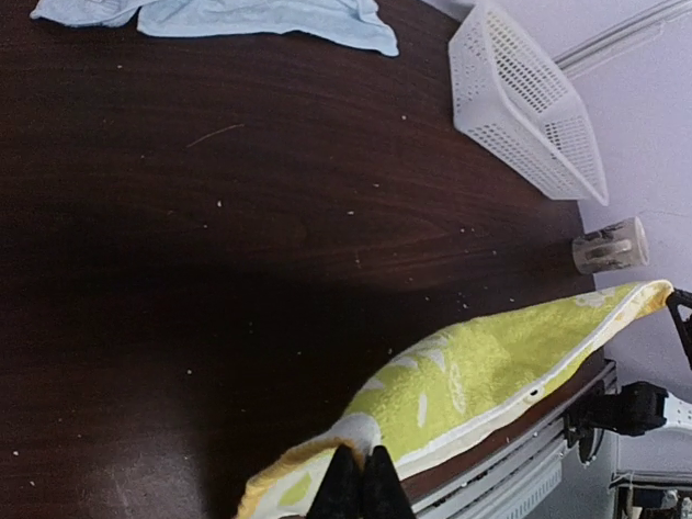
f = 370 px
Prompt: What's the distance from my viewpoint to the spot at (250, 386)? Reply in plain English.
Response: Along the camera's viewing axis, the spot at (250, 386) is 25.3cm out.

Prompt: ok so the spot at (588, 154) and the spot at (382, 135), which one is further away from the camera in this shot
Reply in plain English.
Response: Out of the spot at (588, 154) and the spot at (382, 135), the one further from the camera is the spot at (588, 154).

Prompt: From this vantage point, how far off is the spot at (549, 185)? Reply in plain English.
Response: The distance between the camera and the spot at (549, 185) comes out to 53.5cm.

